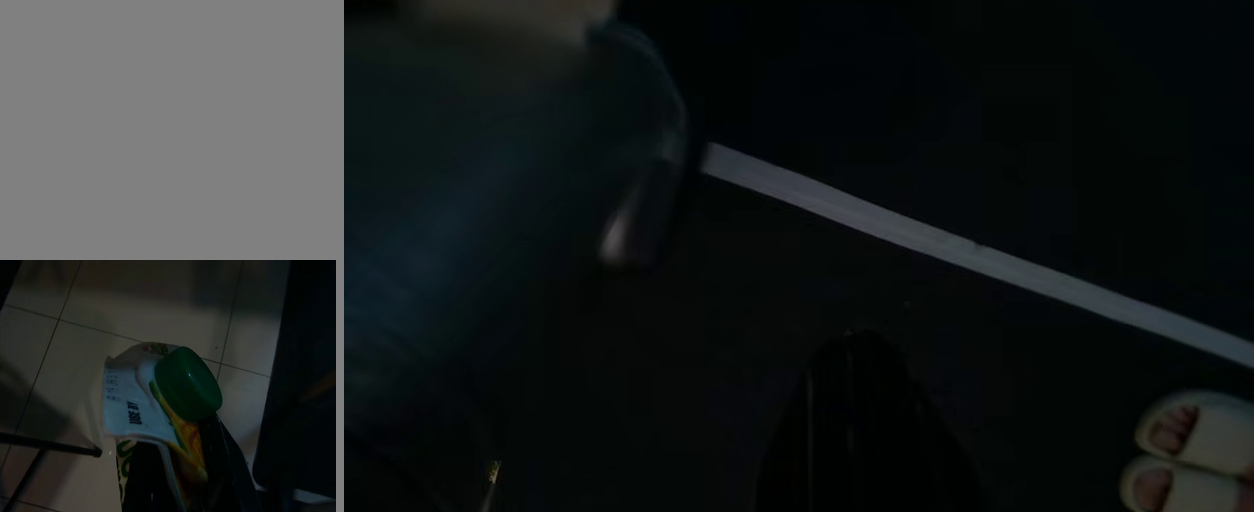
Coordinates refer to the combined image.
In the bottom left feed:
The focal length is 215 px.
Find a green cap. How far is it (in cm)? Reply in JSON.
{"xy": [187, 383], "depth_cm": 6.6}
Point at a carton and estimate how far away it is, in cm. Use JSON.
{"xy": [158, 418], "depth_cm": 6.3}
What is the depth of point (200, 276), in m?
0.815
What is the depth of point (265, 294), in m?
0.809
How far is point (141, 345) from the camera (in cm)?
11.3
